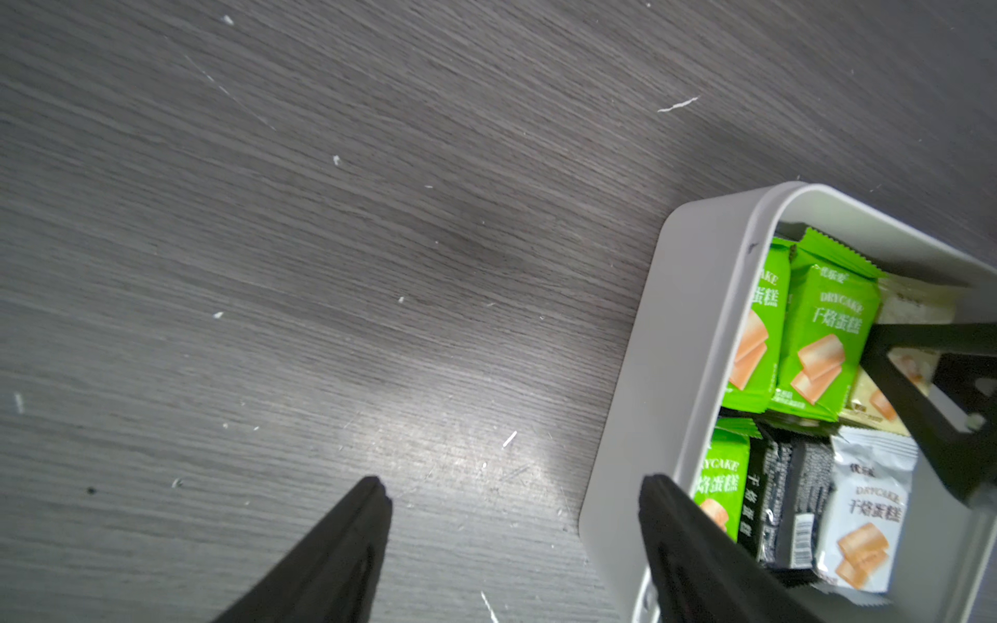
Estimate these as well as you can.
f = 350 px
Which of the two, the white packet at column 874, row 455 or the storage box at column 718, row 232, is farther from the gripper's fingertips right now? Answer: white packet
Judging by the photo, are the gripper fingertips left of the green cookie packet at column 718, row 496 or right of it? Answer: left
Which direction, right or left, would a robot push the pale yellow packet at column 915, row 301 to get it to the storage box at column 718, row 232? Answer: left
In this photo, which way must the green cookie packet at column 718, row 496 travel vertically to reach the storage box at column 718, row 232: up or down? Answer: up
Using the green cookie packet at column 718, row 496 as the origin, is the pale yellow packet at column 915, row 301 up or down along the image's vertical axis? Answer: up
